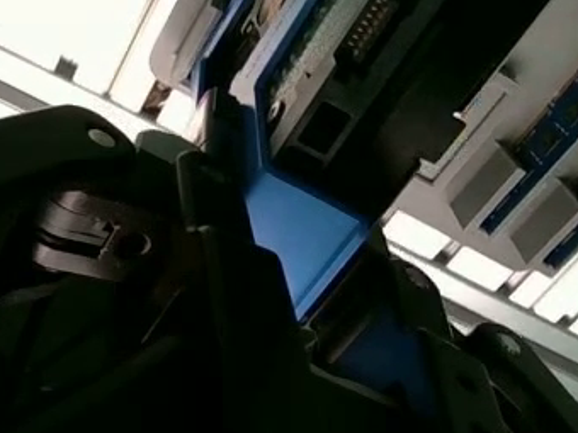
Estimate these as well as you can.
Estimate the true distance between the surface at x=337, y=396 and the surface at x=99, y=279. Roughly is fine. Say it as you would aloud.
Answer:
forty-two millimetres
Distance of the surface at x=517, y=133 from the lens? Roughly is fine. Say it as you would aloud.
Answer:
two hundred ninety-nine millimetres
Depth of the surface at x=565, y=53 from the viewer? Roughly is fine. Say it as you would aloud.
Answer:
two hundred eighty-four millimetres
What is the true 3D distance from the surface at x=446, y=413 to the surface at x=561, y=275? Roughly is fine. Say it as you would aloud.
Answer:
two hundred eighty-seven millimetres
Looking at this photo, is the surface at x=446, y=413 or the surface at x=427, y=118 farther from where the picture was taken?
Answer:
the surface at x=427, y=118
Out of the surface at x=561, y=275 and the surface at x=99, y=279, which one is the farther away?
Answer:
the surface at x=561, y=275
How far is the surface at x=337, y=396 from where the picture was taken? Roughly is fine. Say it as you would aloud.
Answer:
ninety millimetres
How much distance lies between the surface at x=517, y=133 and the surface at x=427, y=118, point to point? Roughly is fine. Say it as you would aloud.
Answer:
one hundred ninety-three millimetres
